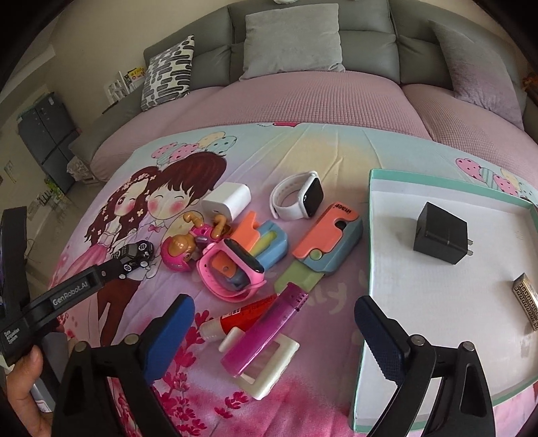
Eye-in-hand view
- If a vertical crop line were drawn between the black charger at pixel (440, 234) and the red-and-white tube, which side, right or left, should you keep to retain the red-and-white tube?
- left
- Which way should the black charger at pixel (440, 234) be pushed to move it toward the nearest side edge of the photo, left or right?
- right
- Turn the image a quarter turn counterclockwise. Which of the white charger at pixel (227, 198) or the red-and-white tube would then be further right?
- the red-and-white tube
